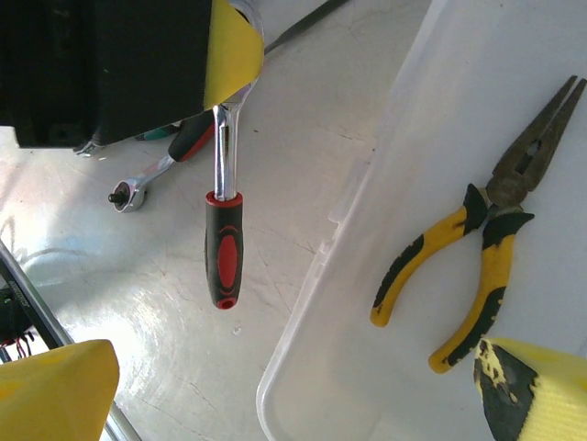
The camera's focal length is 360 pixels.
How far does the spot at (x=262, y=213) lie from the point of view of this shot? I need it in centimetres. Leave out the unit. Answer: 27.0
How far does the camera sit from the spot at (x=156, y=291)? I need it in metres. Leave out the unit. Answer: 0.325
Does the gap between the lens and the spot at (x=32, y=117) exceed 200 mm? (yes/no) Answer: no
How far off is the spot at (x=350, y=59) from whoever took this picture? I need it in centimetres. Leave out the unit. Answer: 23.6
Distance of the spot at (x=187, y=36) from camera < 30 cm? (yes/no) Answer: yes
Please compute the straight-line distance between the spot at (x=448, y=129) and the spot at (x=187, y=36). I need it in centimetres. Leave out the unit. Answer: 15.9
